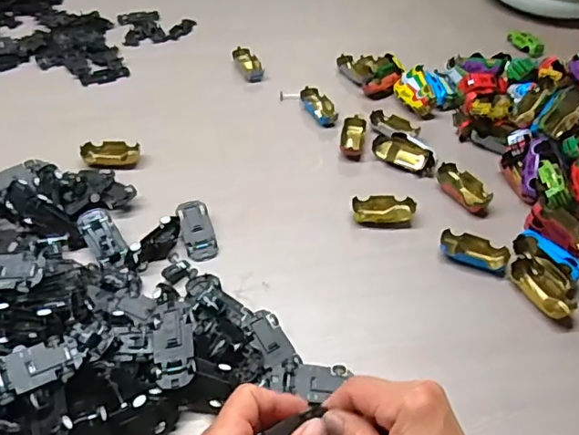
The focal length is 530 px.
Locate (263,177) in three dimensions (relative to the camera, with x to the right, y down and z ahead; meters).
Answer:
(-0.029, -0.045, 0.595)

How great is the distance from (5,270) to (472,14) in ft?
2.569

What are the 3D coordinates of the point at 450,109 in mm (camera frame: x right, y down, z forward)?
(209, -139, 677)

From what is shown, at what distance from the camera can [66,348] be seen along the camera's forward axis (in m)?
0.379

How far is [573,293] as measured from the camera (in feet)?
1.586

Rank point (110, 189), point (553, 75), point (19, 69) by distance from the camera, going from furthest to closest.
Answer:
point (19, 69) → point (553, 75) → point (110, 189)

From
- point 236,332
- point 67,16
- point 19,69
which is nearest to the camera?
point 236,332

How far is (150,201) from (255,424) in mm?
298

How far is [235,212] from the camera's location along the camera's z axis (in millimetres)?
555

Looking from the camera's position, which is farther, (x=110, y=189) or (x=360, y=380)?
(x=110, y=189)

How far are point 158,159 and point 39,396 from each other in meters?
0.308

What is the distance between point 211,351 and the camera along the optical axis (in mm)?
405

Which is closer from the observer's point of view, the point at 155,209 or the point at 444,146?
the point at 155,209

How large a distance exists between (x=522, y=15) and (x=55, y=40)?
2.422ft

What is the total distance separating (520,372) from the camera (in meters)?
0.438

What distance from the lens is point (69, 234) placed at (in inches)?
19.77

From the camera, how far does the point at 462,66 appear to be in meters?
0.687

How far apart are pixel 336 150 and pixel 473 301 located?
237 mm

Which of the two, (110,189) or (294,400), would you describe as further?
(110,189)

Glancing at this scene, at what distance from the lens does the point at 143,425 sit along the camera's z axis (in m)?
0.369

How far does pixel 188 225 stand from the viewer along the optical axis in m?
0.514

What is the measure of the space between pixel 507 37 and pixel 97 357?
0.744 metres

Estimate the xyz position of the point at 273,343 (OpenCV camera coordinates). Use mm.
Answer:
(-12, 102, 431)
